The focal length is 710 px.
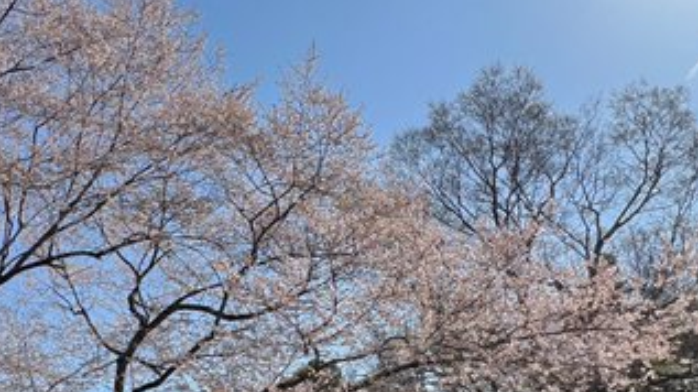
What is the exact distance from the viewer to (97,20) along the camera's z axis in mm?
5778

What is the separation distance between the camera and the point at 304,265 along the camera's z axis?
5.74m

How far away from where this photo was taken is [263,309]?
5590 mm

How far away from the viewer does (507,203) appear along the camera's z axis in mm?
15288

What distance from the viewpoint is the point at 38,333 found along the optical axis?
5.86 m

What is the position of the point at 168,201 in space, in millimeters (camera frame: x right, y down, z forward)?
(-1570, 46, 5993)

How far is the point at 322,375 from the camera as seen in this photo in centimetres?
557

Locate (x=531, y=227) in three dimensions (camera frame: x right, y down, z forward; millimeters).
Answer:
(1650, 322, 6923)

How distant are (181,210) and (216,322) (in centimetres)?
102

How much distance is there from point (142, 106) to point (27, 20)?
111cm

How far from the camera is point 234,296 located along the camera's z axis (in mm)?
5687

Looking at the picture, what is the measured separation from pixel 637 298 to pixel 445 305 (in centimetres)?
184

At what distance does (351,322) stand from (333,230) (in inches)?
30.5

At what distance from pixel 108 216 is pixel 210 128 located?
1.14m

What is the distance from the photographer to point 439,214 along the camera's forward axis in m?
14.9

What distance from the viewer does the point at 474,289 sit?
19.4 ft

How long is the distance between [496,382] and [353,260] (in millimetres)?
1655

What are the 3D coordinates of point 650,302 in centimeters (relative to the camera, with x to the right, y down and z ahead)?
(266, 99, 677)
